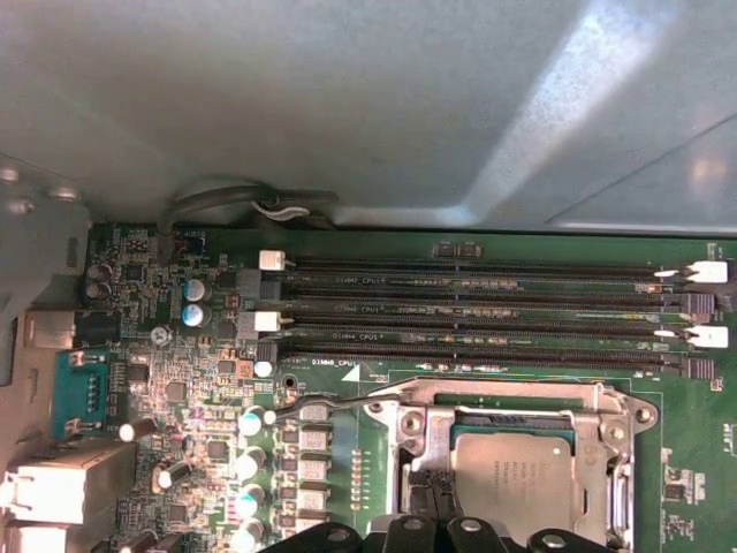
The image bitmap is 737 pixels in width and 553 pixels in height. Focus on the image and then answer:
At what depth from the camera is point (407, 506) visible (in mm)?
156

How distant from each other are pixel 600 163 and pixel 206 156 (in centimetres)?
8.5

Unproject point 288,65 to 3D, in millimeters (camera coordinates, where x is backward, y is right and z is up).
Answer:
(-66, -12, 31)

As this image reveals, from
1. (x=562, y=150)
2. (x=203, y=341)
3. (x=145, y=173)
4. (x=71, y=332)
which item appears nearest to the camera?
(x=562, y=150)

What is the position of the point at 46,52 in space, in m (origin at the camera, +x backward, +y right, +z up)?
(-0.064, -0.045, 0.032)

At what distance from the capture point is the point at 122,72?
69 mm

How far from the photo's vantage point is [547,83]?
6.7cm

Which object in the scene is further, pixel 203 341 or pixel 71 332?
pixel 203 341

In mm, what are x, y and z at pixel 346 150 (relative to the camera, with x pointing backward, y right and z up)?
(-102, -5, 29)

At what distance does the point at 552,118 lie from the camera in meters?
0.08

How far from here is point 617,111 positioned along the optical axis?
7.0 cm

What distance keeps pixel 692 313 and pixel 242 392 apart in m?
0.16

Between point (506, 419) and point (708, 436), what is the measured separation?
0.07 meters

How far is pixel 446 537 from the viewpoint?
106 mm

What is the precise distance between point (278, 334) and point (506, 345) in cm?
8.1

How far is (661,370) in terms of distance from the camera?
6.10 inches

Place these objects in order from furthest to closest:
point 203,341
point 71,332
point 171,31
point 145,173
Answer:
point 203,341 > point 71,332 > point 145,173 > point 171,31

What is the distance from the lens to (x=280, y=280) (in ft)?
0.52

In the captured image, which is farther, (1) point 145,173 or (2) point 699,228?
(2) point 699,228

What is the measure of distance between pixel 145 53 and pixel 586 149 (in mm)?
76

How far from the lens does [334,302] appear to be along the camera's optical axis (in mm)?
167

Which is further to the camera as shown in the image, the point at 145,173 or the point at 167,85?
the point at 145,173

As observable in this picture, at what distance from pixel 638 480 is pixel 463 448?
6.4 cm
